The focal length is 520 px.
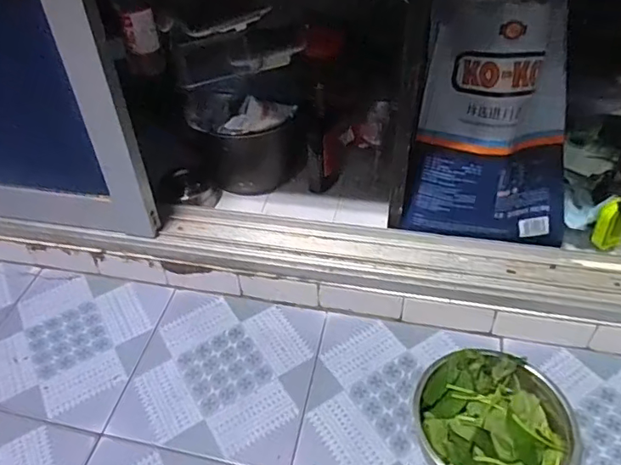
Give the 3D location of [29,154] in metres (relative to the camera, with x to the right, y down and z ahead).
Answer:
(-0.734, -0.205, 1.331)

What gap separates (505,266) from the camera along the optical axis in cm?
86.8

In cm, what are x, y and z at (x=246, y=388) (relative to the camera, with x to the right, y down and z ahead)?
(-10.4, 25.4, 85.7)

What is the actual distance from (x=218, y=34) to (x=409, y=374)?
2.048ft

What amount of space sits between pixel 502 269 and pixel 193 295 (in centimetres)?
54.8

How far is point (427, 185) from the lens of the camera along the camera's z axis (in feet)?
2.95

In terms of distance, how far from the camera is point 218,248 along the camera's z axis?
0.96 m

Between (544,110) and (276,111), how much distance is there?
1.491 feet

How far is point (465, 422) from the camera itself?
754mm

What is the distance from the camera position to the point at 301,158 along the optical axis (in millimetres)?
1050

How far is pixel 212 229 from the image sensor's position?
97.4cm

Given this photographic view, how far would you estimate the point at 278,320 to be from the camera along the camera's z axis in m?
0.95

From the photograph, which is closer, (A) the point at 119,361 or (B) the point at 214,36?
(B) the point at 214,36

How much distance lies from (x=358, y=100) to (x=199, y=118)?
0.31m

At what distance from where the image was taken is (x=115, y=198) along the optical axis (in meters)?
0.90

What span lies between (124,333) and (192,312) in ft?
0.41

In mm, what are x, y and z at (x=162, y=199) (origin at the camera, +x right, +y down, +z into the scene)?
(-309, -68, 1081)

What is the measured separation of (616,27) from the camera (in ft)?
3.11

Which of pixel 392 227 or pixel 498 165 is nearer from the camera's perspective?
pixel 498 165

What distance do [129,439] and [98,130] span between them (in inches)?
18.97
